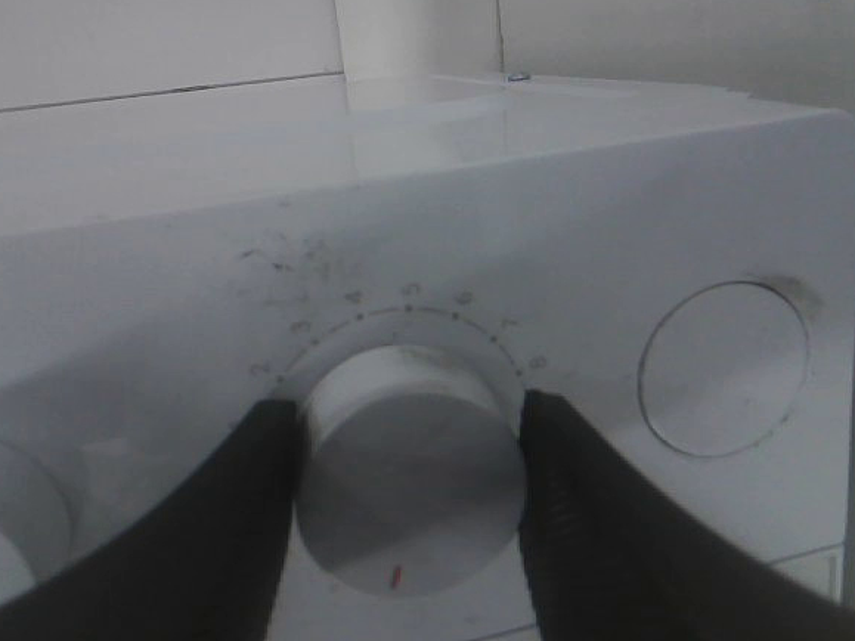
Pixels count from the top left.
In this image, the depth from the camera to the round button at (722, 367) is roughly 5 in.
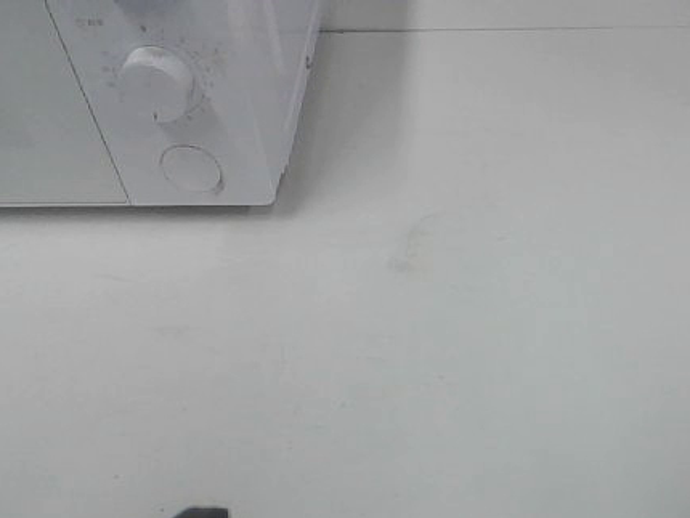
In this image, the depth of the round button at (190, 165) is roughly 19 in.
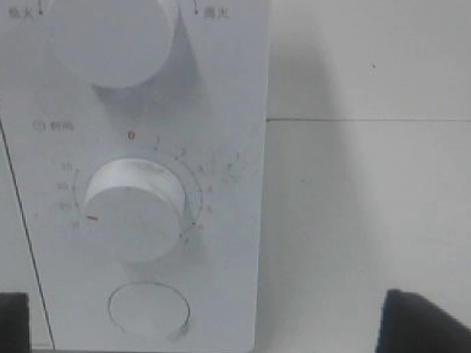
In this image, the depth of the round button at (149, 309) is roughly 10 in.
